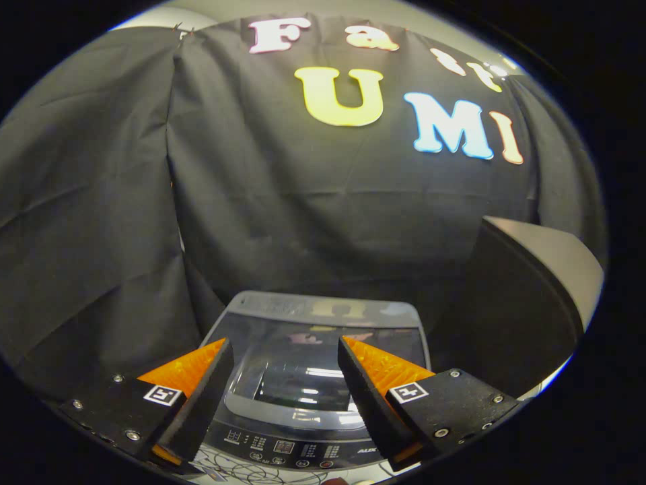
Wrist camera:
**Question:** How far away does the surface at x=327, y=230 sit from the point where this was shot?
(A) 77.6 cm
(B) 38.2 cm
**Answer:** (A) 77.6 cm

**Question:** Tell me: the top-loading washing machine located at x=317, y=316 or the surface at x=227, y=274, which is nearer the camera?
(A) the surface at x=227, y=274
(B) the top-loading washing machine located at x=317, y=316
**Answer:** (B) the top-loading washing machine located at x=317, y=316

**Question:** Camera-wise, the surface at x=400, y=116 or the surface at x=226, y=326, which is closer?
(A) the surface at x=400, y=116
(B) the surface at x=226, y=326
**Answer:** (B) the surface at x=226, y=326

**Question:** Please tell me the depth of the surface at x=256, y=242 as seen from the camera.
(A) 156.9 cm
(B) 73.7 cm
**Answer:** (B) 73.7 cm

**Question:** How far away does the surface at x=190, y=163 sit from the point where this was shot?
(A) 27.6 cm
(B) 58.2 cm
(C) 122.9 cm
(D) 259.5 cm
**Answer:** (B) 58.2 cm

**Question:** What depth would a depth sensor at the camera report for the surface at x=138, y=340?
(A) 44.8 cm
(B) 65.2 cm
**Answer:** (A) 44.8 cm

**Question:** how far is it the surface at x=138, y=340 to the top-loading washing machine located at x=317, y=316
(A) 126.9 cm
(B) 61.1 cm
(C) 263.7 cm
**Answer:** (B) 61.1 cm

